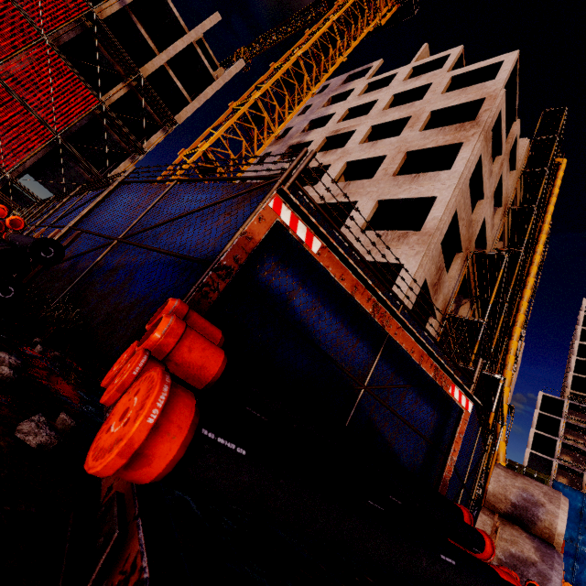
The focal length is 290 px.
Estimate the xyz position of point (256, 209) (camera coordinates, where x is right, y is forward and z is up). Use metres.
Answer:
(-0.32, 2.61, 0.75)

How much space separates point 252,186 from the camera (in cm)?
312

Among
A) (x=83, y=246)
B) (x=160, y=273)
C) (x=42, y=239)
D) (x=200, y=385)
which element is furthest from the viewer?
(x=83, y=246)

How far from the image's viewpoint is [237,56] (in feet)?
170

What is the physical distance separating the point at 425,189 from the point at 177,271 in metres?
13.9

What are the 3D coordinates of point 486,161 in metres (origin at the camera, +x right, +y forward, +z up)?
(10.15, 15.36, 6.89)

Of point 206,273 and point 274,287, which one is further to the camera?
point 274,287

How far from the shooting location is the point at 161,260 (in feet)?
9.73

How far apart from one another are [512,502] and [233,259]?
7.92 m

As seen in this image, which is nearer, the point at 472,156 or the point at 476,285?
the point at 472,156

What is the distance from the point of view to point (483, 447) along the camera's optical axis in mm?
6711

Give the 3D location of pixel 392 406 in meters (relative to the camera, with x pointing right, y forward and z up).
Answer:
(1.17, 3.46, -1.33)

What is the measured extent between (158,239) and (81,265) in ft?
4.36

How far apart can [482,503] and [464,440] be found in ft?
23.2

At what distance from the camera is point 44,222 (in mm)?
7582

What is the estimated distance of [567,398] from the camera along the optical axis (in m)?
57.9

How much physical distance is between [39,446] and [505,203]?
26465 mm

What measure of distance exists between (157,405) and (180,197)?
359cm

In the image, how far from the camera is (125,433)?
66cm

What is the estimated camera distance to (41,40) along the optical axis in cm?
1889

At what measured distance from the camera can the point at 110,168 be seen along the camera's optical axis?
88.5 feet

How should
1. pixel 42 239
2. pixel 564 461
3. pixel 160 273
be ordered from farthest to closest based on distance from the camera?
1. pixel 564 461
2. pixel 160 273
3. pixel 42 239

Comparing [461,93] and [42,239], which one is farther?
[461,93]
